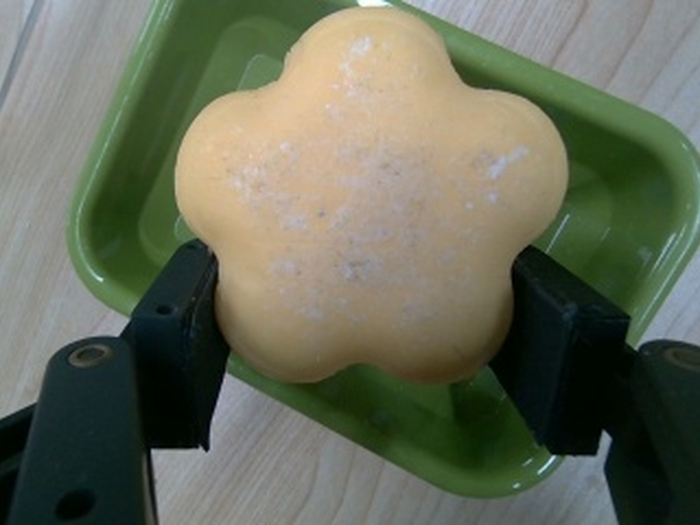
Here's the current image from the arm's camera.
Prompt: Range to the flower-shaped orange soap at pixel (372,197)? Answer in centimetres.
Response: 6.2 cm

Prompt: Estimate the camera's range to the point at (386,141). Answer in centimetres.
Response: 6.1 cm

Prompt: Is the green soap dish at pixel (657,187) more remote from the camera than the point at (429,162)? Yes or no?
Response: yes

